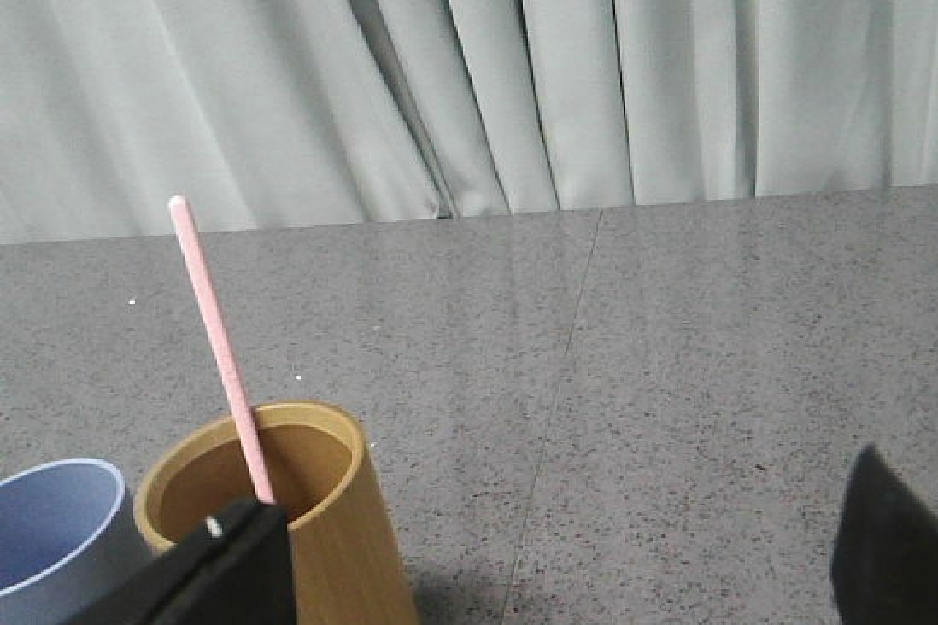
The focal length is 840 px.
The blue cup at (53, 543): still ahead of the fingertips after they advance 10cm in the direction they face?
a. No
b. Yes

b.

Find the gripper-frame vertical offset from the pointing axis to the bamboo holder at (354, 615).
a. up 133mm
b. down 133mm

b.

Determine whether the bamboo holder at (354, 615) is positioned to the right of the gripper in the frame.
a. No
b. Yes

a.

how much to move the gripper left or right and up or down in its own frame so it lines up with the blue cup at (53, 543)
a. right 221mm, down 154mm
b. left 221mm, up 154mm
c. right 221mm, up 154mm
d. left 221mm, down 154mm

d.

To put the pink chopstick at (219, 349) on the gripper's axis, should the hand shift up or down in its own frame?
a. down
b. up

a.

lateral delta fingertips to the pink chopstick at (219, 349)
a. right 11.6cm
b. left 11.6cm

b.

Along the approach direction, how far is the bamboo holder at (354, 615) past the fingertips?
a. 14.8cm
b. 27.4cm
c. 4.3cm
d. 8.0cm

a.

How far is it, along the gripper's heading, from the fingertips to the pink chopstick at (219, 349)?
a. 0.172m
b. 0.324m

a.

